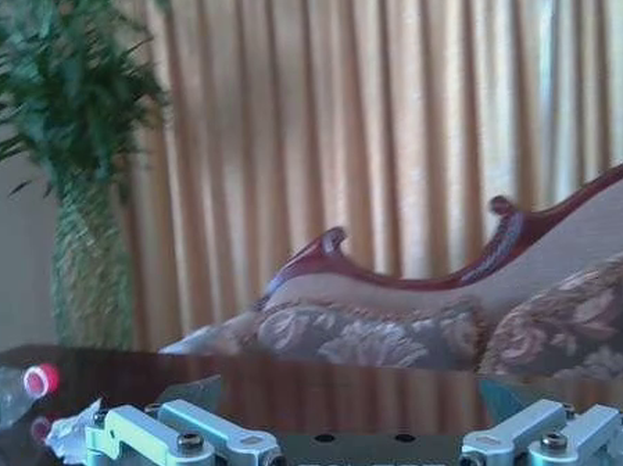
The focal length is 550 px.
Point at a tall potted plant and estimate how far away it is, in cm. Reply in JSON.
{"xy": [64, 95], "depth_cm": 198.3}
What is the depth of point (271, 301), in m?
1.961
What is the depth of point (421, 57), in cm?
222.7
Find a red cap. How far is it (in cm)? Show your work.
Pixel: (43, 376)
Endpoints: (24, 380), (58, 380)
Apparent size = 58 − 24 = 34 px
Actual size ≈ 3.5 cm
Depth = focal length × actual size / apparent size = 550 × 3.5 / 34 = 56.6 cm
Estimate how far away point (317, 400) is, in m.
0.570
